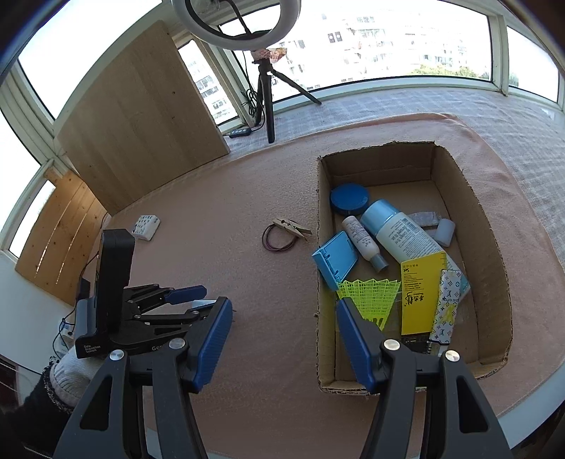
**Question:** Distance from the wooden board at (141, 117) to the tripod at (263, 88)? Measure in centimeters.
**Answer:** About 31.6 centimeters

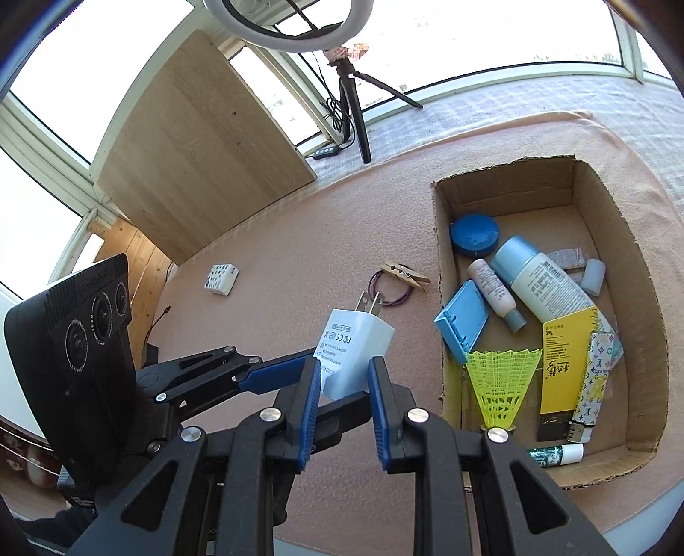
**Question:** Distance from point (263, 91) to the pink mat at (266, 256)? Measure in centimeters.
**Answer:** About 38.5 centimeters

